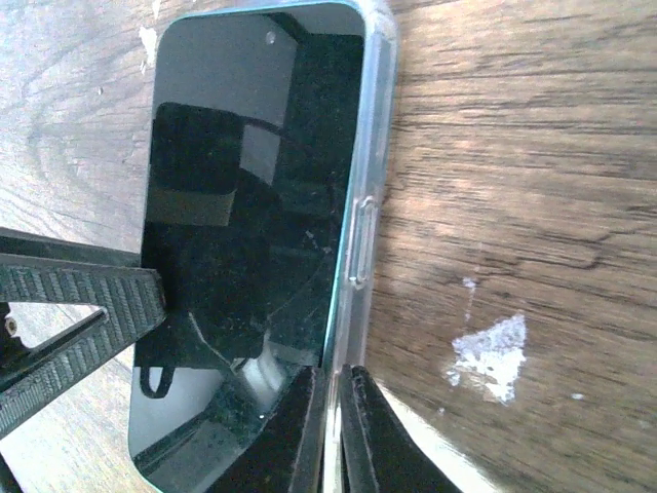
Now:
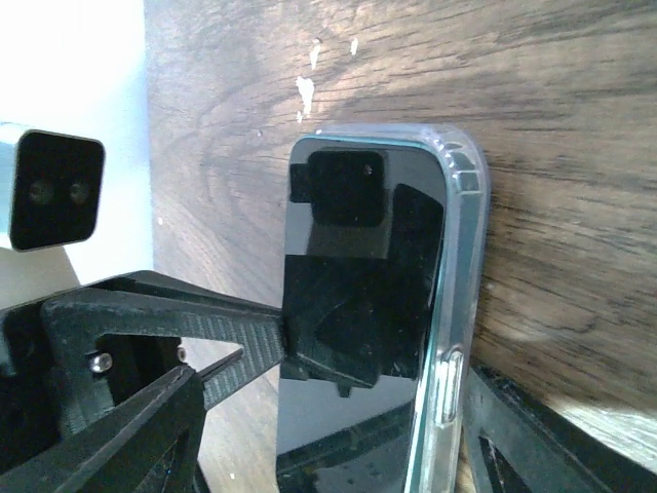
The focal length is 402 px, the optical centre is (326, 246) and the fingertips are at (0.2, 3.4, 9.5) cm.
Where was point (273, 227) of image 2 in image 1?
[117, 187]
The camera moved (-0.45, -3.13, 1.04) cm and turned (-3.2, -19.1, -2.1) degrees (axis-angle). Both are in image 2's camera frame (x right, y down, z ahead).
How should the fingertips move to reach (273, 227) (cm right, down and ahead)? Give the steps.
In image 1: (117, 187)
Lens distortion: small
Corrected for the turn = (117, 187) rotated by (3.2, 19.1, 2.1) degrees = (268, 166)
Shift in y = 166 - 227 = -61 px
Pixels from centre = 166 - 246 = -80 px
Depth = (focal length * move down - pixels from centre * move ahead) / shift = (402 * (-3.13) - (-80) * 1.04) / (-61) = (-1258.26 - (-83.2)) / (-61) = -1175.06 / (-61) = 19.3 cm
Right of the camera = (x - centre x) * depth / focal length = (273 - 326) * 19.3 / 402 = -2.5 cm
Down from the camera = (y - centre y) * depth / focal length = (227 - 246) * 19.3 / 402 = -0.9 cm
From the fingertips = (right, down, depth) - fingertips = (-2.5, -0.9, 19.3) - (0.2, 3.4, 9.5) = (-2.7, -4.3, 9.8) cm
Between the fingers? no
